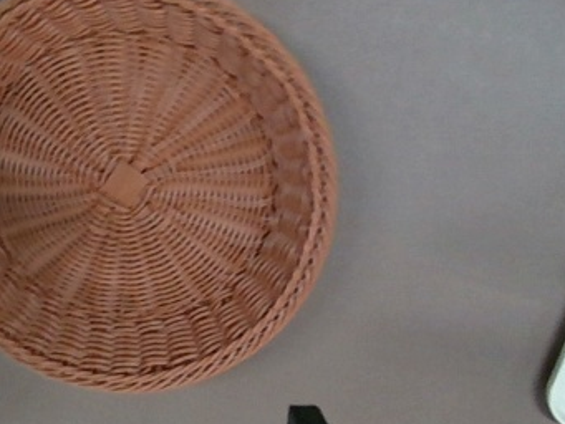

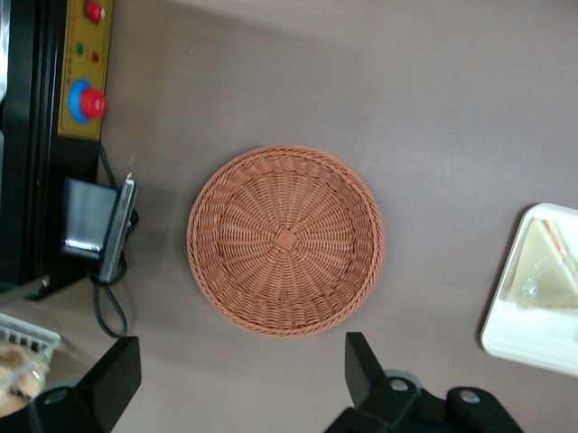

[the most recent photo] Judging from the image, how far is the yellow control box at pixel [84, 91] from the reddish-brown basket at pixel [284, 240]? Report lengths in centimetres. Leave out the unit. 36
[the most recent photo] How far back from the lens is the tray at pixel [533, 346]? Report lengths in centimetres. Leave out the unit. 60
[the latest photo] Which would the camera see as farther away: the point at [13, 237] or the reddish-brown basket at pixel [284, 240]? reddish-brown basket at pixel [284, 240]
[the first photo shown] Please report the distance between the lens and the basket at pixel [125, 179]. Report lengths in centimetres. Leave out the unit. 46
